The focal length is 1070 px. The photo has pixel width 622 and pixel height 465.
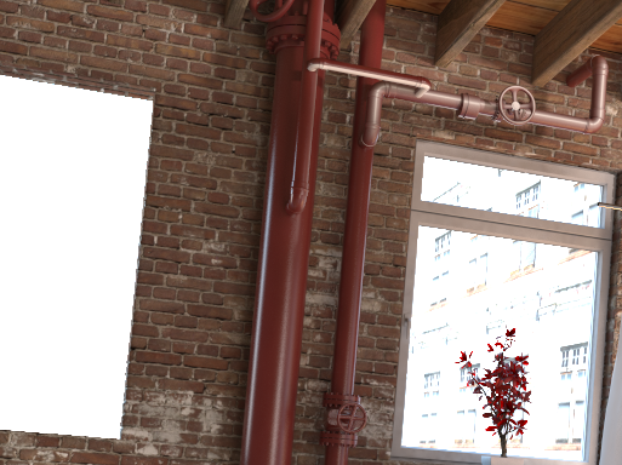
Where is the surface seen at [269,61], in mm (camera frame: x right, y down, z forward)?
(-215, -896, 5921)

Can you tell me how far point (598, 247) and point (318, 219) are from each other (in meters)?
1.71

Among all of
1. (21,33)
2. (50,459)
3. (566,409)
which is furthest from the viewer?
(566,409)

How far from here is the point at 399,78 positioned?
545 centimetres

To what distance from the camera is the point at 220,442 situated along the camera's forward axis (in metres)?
5.47

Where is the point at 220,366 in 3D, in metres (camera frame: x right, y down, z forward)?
(-0.47, 0.69, 5.55)

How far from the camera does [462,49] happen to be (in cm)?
589

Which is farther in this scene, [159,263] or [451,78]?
[451,78]

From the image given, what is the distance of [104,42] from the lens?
5.75 m

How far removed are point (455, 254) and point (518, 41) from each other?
1.29m

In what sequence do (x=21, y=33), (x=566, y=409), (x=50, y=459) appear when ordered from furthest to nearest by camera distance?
(x=566, y=409) > (x=21, y=33) > (x=50, y=459)

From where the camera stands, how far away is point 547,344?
239 inches

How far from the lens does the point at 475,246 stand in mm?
6084

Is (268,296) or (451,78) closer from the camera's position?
(268,296)

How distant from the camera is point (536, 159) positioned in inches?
247

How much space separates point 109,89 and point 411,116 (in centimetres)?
161

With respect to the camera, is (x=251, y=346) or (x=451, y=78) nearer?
(x=251, y=346)

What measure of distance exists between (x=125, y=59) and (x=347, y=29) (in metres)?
1.15

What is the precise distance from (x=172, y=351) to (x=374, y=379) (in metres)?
1.07

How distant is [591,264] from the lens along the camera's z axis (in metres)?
6.22

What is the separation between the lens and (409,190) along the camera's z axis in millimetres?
5959

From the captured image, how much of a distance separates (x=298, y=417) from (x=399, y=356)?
671mm

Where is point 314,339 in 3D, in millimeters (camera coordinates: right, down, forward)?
(19, 568, 5683)
